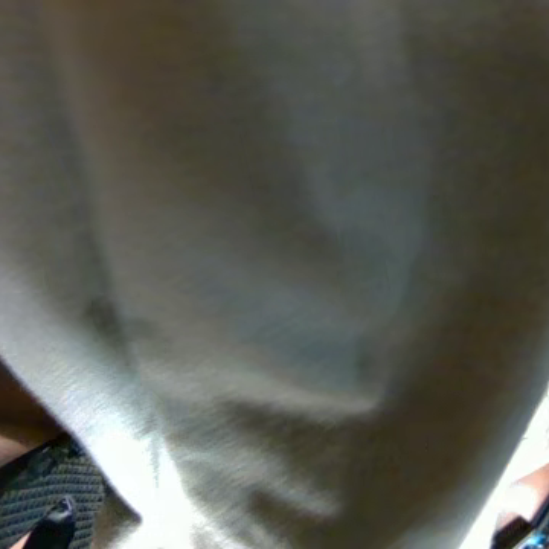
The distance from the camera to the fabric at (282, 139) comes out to 88 mm.
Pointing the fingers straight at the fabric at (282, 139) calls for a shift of 9 mm left and 55 mm up.
